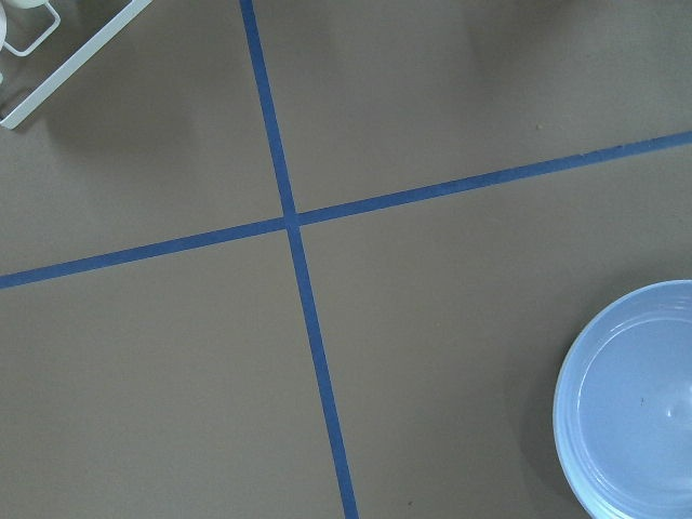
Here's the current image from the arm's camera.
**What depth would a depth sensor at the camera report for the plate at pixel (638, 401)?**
38.6 cm

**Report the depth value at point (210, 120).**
40.1 cm

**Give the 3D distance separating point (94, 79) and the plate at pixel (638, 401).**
49.7 cm

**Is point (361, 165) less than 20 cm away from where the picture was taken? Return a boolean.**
false

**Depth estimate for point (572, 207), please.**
39.7 cm

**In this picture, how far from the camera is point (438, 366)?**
38.9 cm

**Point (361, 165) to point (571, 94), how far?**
17.8 cm

